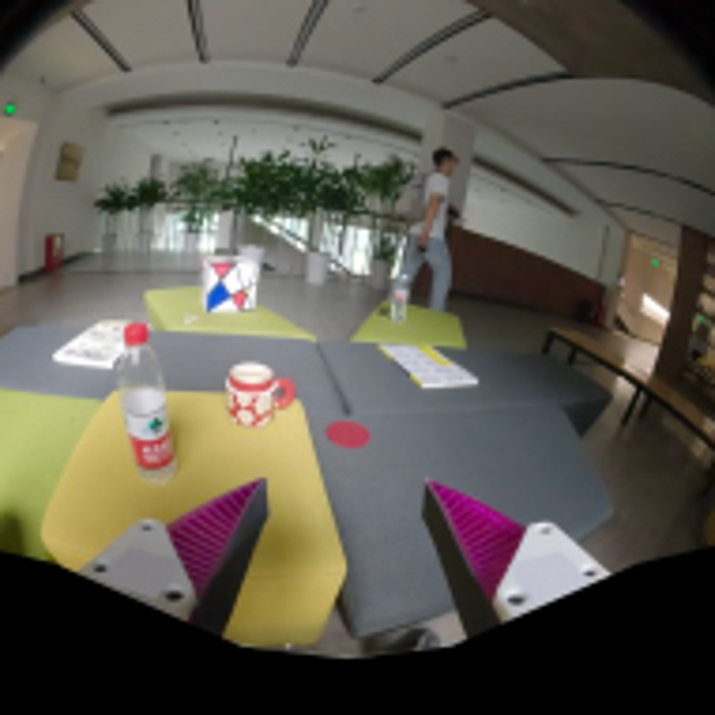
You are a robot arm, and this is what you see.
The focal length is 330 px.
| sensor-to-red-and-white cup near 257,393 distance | 525 mm |
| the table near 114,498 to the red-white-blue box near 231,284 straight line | 1051 mm |
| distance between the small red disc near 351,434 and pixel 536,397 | 741 mm |
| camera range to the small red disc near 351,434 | 666 mm |
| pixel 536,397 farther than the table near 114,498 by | 711 mm |
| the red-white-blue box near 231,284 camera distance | 1235 mm |
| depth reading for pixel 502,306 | 5718 mm |
